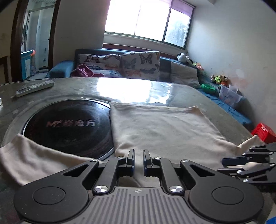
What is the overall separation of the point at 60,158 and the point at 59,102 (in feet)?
0.676

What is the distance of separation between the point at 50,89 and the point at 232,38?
8.983 ft

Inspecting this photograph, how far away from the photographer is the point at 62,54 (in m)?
1.468

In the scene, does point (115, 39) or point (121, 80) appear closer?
point (121, 80)

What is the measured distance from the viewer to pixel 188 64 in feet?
7.005

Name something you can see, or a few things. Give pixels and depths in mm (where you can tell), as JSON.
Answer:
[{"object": "black round inset", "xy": [68, 127], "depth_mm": 239}, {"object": "remote control", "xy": [34, 87], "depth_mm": 333}, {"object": "red crate", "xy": [264, 131]}]

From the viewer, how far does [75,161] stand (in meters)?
0.172

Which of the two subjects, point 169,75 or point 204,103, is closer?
point 204,103

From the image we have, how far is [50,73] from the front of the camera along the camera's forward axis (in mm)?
941

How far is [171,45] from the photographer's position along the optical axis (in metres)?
2.521

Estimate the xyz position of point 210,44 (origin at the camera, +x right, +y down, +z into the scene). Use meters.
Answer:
(1.522, -1.632, 2.025)

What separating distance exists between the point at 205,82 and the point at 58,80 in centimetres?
233.4

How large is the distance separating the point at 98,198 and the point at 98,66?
5.720 ft

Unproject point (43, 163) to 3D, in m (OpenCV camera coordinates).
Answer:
(-0.152, 0.067, 0.155)

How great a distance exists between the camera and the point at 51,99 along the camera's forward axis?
0.312 m

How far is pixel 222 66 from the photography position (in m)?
1.893

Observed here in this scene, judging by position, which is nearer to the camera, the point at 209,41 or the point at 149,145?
the point at 149,145

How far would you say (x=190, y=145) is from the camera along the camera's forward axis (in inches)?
9.62
